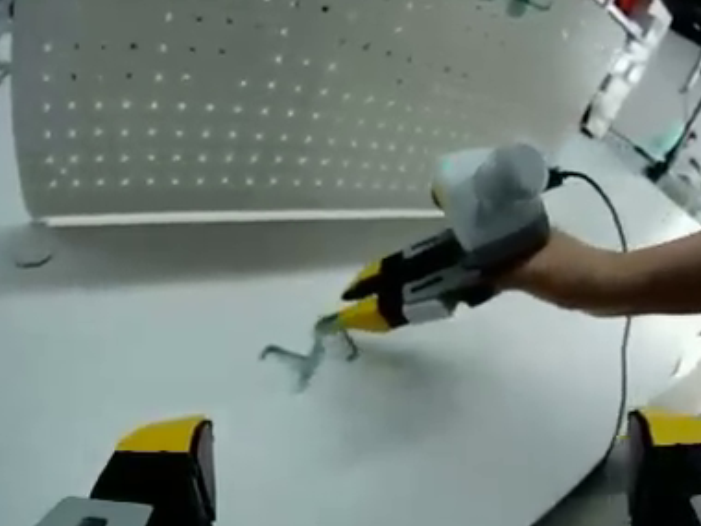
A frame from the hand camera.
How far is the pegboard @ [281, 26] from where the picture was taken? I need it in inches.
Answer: 10.9
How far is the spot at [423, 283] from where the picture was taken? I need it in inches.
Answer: 11.2
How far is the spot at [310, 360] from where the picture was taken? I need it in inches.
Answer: 12.3
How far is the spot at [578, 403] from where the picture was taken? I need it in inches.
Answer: 13.7
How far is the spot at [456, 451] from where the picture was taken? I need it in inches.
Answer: 11.1
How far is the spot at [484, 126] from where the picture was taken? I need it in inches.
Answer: 17.7
